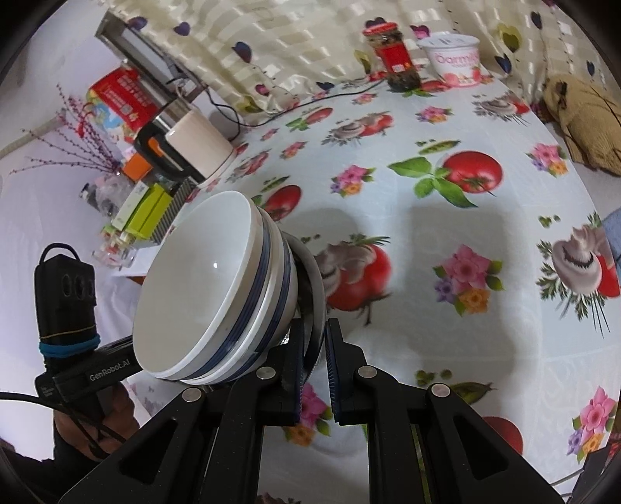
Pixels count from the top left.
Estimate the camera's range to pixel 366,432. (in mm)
136 mm
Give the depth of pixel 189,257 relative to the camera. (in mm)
159 mm
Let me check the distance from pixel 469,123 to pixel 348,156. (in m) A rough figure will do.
0.18 m
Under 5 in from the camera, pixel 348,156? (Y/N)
N
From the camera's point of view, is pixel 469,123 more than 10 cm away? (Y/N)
Y
